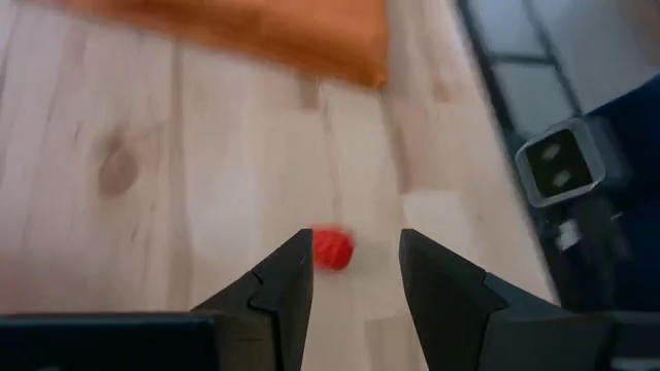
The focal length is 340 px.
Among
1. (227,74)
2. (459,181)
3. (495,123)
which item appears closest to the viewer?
(227,74)

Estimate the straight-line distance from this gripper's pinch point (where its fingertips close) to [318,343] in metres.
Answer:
0.080

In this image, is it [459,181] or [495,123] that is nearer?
[459,181]

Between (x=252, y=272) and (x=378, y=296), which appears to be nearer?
(x=252, y=272)

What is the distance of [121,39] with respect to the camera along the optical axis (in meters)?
0.191

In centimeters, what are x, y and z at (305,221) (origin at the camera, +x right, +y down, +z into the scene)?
(-1.5, 1.8, 18.3)

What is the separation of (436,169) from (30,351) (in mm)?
215

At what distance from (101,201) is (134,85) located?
6.9 centimetres

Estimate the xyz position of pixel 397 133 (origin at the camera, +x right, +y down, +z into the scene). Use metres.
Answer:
(0.044, -0.037, 0.224)

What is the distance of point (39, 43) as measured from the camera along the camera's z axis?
0.177 metres

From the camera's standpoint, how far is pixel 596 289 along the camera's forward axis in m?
0.209

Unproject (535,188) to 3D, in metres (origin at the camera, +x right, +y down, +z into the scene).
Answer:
(0.136, 0.000, 0.222)

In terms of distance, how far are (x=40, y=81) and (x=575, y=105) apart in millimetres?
2166

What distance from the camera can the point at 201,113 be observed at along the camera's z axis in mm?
189

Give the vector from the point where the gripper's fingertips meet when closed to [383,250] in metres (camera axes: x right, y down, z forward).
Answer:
(0.019, 0.016, 0.081)

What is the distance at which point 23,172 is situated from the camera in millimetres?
153

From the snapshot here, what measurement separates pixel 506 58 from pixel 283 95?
1876mm

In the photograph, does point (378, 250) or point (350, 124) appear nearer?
point (378, 250)

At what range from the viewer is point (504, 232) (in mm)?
220

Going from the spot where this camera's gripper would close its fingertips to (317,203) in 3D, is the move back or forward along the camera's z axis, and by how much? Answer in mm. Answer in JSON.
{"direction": "forward", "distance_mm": 80}

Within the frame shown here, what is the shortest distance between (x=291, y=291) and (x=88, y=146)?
0.154 m

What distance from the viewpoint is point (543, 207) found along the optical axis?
22.3 centimetres

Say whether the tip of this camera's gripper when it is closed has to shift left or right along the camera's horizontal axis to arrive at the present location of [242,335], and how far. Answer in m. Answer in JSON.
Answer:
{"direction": "left", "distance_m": 0.022}

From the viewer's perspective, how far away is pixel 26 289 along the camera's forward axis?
138 millimetres

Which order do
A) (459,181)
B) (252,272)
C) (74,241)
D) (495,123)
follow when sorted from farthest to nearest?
1. (495,123)
2. (459,181)
3. (74,241)
4. (252,272)

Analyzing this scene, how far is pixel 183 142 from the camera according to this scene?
0.180 metres

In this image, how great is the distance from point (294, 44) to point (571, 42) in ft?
7.876
